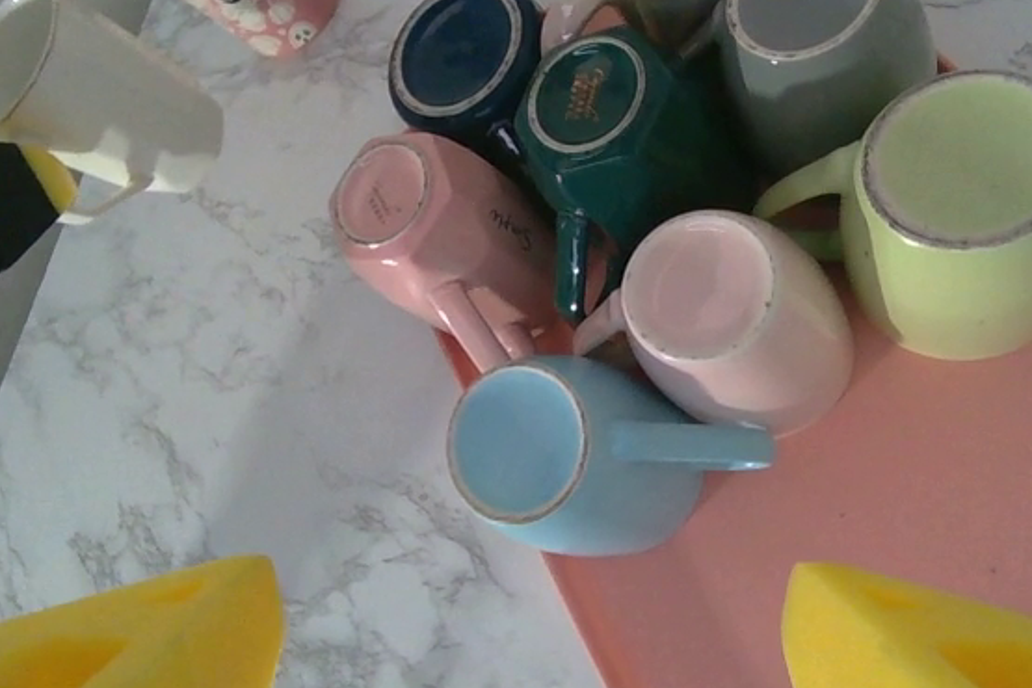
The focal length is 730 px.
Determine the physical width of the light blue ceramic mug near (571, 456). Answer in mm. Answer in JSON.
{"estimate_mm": 67}
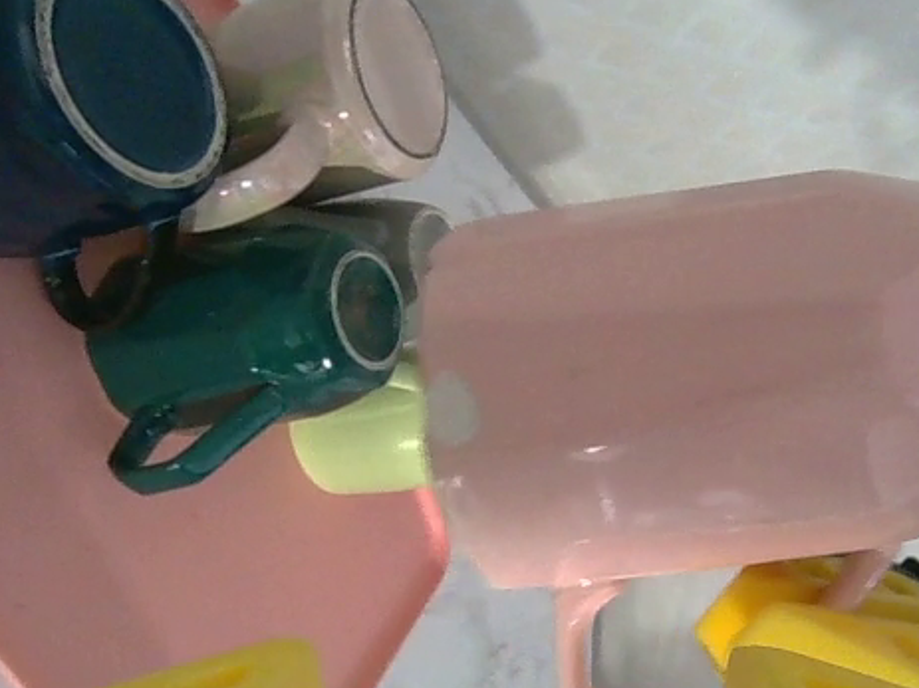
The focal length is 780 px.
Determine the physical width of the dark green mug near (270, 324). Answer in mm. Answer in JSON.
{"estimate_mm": 74}
